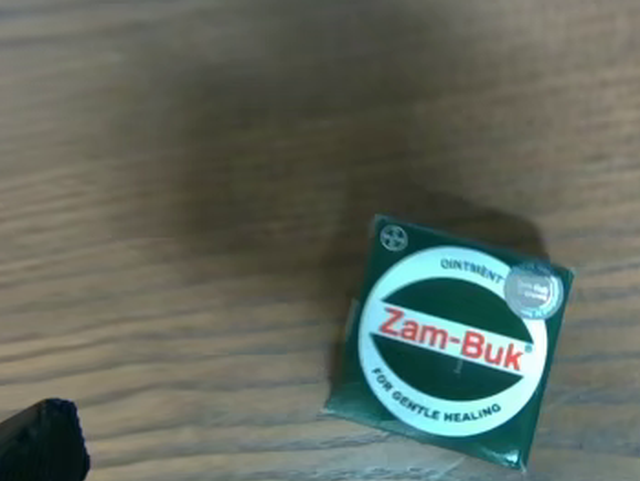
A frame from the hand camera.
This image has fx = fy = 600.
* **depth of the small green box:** 17.6 cm.
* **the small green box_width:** 6.0 cm.
